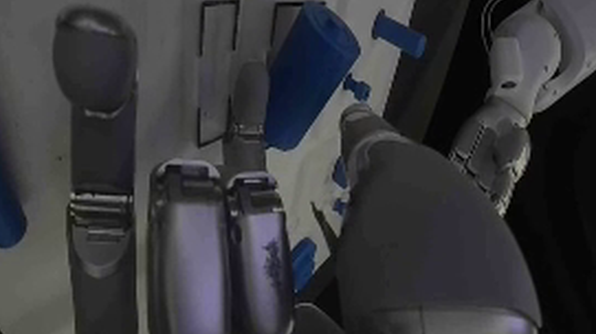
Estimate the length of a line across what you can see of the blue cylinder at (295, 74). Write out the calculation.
Real size ≈ 3.2 cm
Opposite edges: (273, 59), (329, 97)
Size in pixels = √((329 − 273)² + (97 − 59)²) = 68 px
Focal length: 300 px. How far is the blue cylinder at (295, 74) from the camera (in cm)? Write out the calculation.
Distance from the camera = focal length × real size ÷ size in pixels = 300 × 3.2 ÷ 68 = 14.1 cm
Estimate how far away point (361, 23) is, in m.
0.22
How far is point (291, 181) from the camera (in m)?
0.24
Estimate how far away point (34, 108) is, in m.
0.08
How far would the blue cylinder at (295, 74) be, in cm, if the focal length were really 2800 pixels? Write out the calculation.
Distance from the camera = focal length × real size ÷ size in pixels = 2800 × 3.2 ÷ 68 = 131.8 cm
